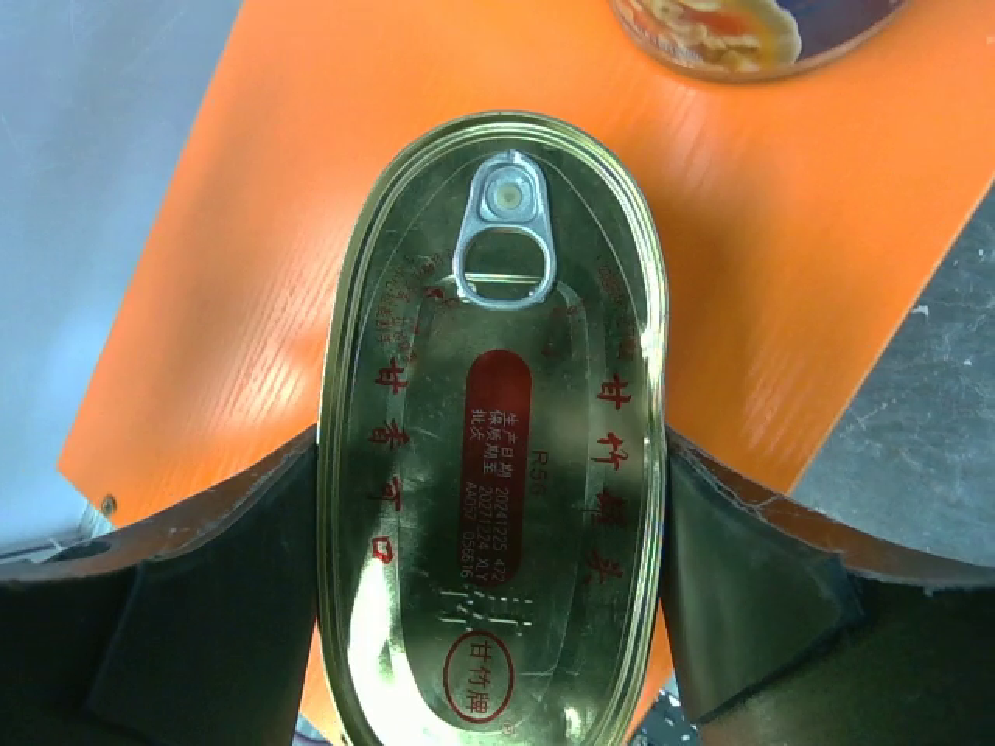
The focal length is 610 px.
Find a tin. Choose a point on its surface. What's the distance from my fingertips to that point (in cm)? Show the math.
Where the fingertips would meet: pixel (489, 443), depth ≈ 14.9 cm
Tin: pixel (492, 420), depth ≈ 12.5 cm
Ahead = object depth − fingertip depth = 12.5 − 14.9 = -2.4 cm
Right of the fingertips ≈ 0.1 cm
Down from the fingertips ≈ -0.8 cm
Total distance = √(ahead² + right² + down²) = √((-2.4)² + 0.1² + (-0.8)²) = 2.5 cm
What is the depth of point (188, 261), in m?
0.226
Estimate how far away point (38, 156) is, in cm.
53.5
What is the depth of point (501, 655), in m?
0.119
